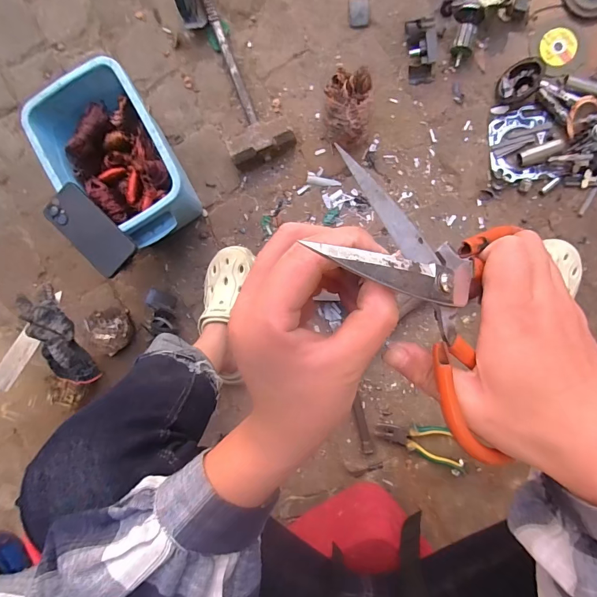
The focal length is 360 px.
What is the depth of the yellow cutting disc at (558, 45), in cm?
64.0
